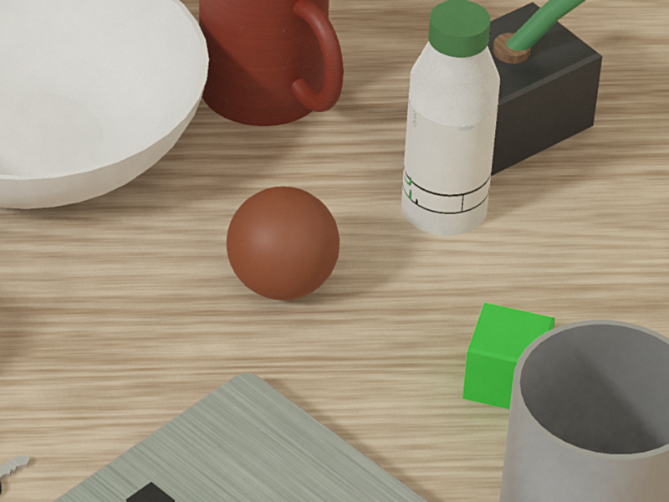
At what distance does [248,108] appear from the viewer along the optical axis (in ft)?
4.703

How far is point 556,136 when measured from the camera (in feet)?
4.698

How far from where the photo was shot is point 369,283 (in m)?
1.354

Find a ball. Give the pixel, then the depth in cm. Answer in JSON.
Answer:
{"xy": [283, 243], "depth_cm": 130.3}

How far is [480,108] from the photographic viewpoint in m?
1.329

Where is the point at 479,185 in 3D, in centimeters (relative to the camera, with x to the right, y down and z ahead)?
(7.4, -3.4, 136.7)

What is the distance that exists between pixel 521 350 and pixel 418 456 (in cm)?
7.0

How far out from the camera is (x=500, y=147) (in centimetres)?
140.5

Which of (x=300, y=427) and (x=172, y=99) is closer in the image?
(x=300, y=427)

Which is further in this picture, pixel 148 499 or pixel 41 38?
pixel 41 38

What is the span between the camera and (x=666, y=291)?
4.452ft

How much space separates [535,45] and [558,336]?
25.3 centimetres

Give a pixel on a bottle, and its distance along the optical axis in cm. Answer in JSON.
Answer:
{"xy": [451, 122], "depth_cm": 133.0}

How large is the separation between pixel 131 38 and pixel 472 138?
0.719 feet

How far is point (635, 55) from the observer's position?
1.497 metres

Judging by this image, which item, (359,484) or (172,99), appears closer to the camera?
(359,484)

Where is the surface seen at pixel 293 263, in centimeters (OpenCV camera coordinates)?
(-2.0, 0.6, 130.6)

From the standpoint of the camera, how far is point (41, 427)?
1.273m

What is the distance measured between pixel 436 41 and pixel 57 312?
0.232 metres
